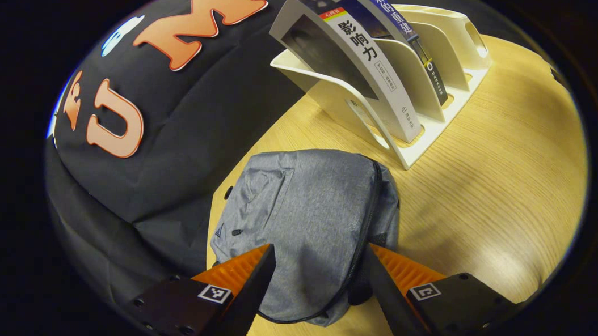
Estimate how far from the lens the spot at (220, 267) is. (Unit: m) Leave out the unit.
0.098
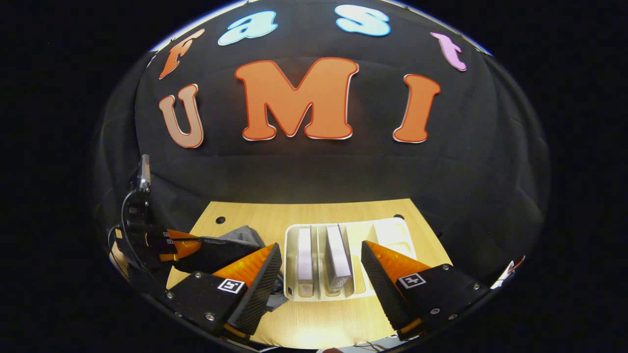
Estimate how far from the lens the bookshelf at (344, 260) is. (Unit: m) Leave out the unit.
0.285
